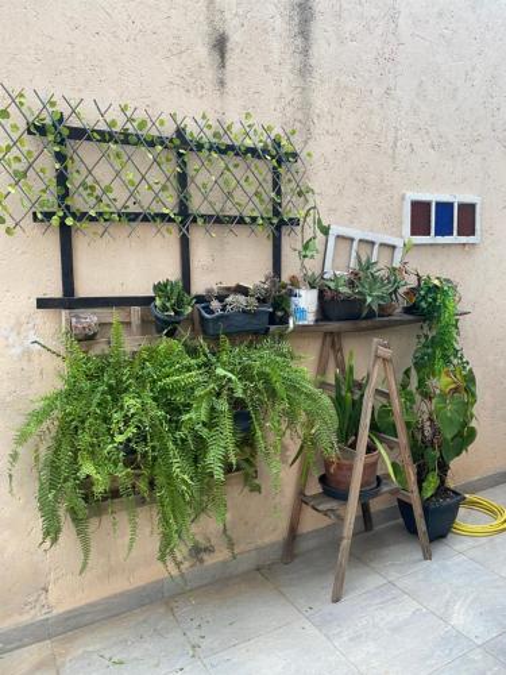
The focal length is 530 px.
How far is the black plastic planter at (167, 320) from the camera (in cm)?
192.7
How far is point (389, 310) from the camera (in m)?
2.439
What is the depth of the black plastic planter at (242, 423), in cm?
190.5
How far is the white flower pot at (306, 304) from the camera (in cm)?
220.3
